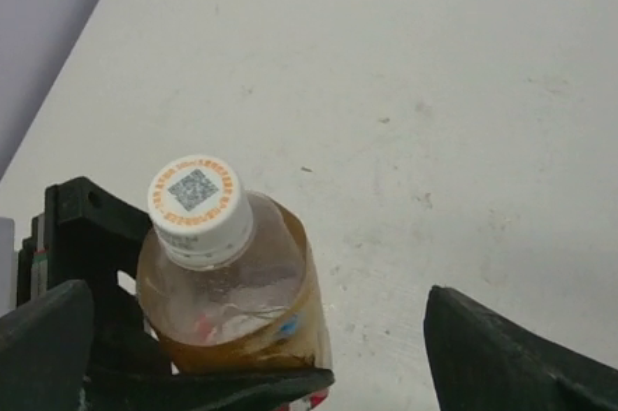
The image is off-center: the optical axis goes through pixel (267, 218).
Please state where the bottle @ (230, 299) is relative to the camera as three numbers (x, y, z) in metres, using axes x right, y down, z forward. (-0.013, 0.027, 0.205)
